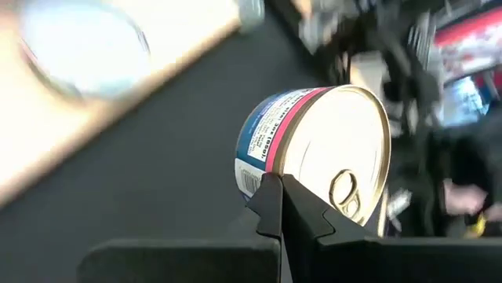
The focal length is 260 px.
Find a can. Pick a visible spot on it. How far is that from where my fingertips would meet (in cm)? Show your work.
Where the fingertips would meet: pixel (276, 188), depth ~ 11.0 cm
Can: pixel (314, 136), depth ~ 12.1 cm
Ahead = object depth - fingertip depth = 12.1 - 11.0 = 1.1 cm
Right of the fingertips ~ 1.9 cm
Down from the fingertips ~ -2.3 cm
Straight-line distance = sqrt(ahead**2 + right**2 + down**2) = sqrt(1.1**2 + 1.9**2 + (-2.3)**2) = 3.2 cm
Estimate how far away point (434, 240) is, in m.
0.035
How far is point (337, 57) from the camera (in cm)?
54.2
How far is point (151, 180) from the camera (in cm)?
26.9
